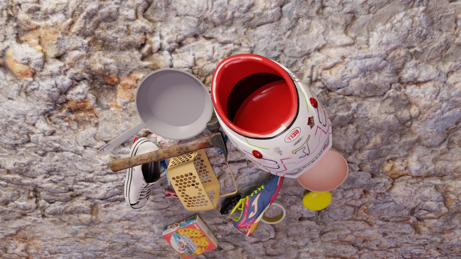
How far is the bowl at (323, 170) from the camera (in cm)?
98.1
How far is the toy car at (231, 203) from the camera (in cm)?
108.9
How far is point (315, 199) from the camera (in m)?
1.04
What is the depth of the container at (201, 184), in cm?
98.5
